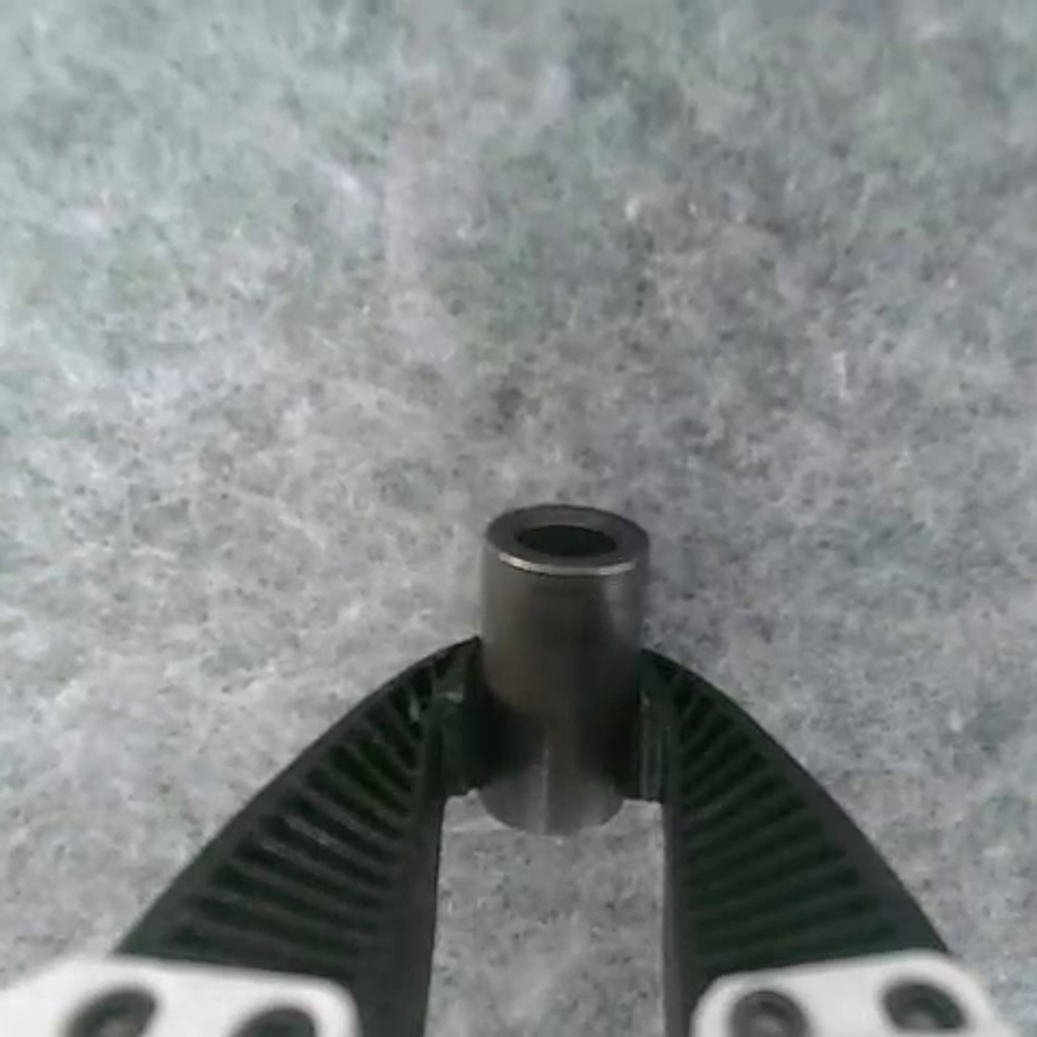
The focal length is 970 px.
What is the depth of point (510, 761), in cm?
11.3
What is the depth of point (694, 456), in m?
0.120
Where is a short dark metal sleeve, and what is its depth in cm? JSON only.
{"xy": [564, 571], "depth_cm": 10.3}
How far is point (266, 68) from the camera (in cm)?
10.8
